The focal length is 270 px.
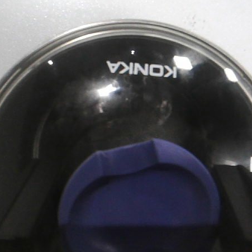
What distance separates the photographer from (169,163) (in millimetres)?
91

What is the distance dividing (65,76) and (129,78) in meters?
0.034

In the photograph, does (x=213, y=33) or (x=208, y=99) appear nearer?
(x=208, y=99)

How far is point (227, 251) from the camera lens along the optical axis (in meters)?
0.087

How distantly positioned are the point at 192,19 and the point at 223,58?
97 mm

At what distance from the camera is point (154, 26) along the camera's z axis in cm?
14.6

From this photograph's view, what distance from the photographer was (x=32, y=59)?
0.477ft

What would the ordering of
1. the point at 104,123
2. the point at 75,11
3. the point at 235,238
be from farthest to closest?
the point at 75,11, the point at 104,123, the point at 235,238

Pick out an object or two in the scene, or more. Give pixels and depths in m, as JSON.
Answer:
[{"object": "blue knob", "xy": [141, 202], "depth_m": 0.094}]

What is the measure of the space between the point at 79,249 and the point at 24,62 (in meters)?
0.098

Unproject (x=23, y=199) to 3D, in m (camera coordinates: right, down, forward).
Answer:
(-0.031, 0.022, 0.086)

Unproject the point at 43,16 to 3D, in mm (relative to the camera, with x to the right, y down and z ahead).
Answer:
(-67, -89, 226)

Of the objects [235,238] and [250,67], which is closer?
[235,238]

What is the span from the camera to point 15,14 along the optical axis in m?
0.225

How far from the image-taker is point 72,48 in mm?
145

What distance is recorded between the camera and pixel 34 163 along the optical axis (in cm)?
10.2

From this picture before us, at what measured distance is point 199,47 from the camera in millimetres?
148

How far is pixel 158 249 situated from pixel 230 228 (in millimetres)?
27
